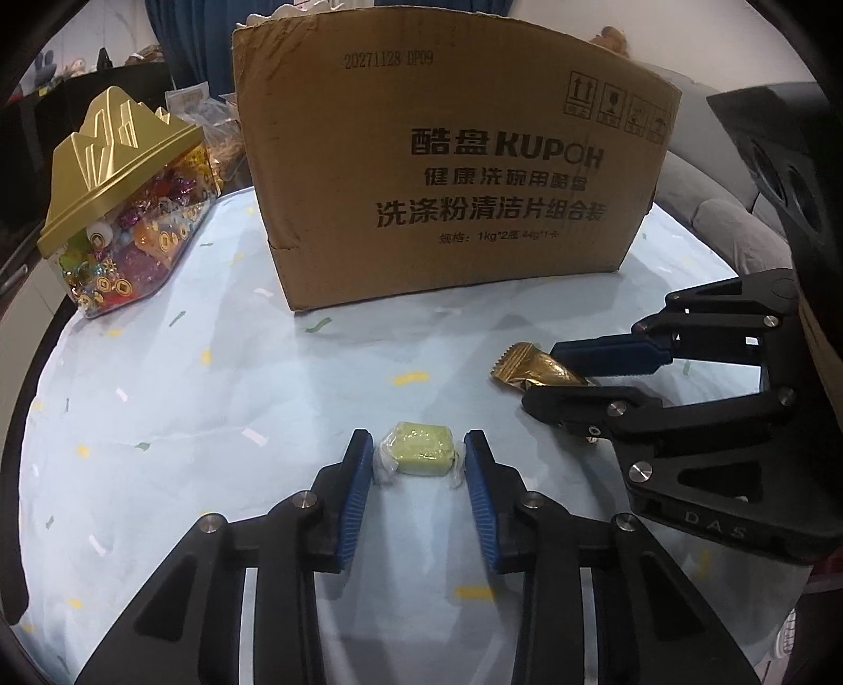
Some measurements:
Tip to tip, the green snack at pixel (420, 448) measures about 27 mm.
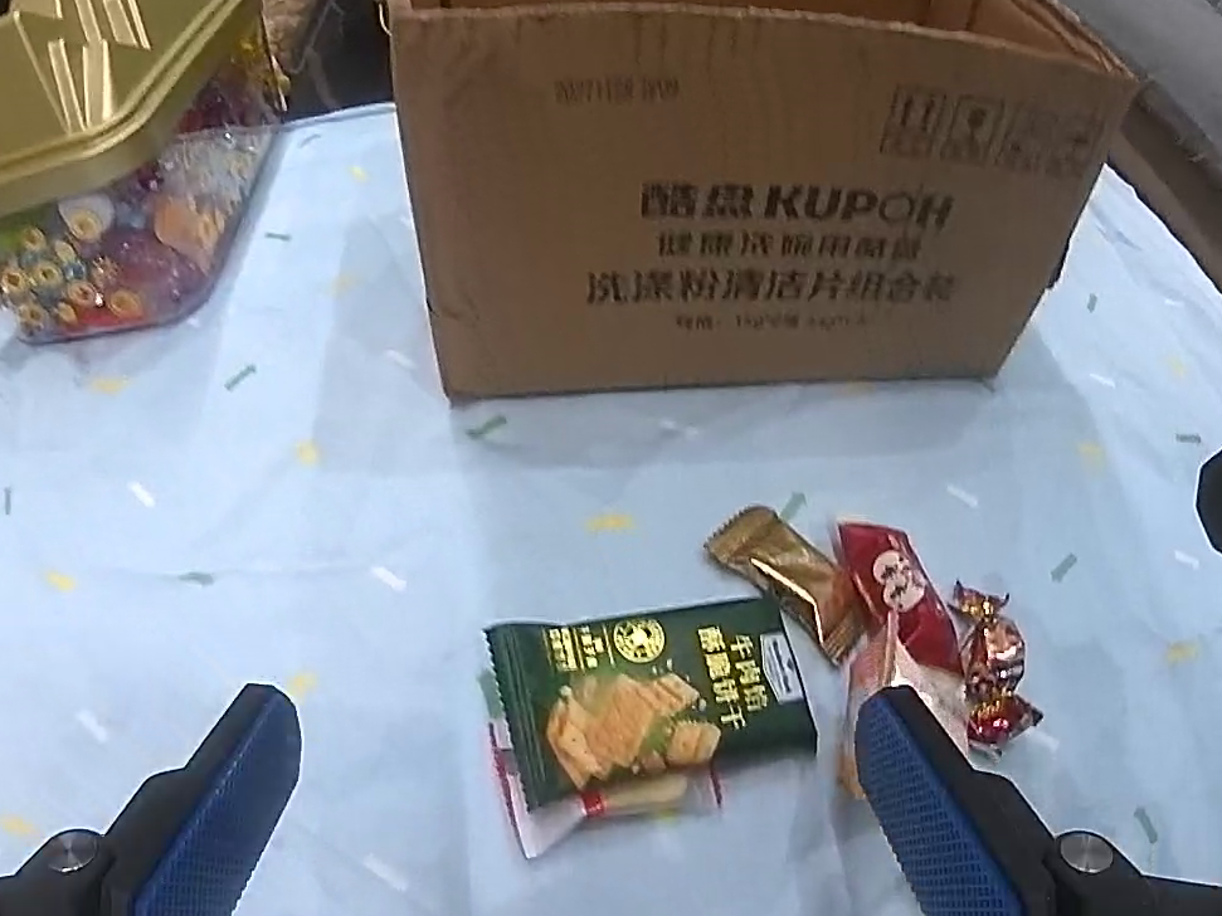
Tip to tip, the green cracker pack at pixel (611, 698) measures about 83 mm.
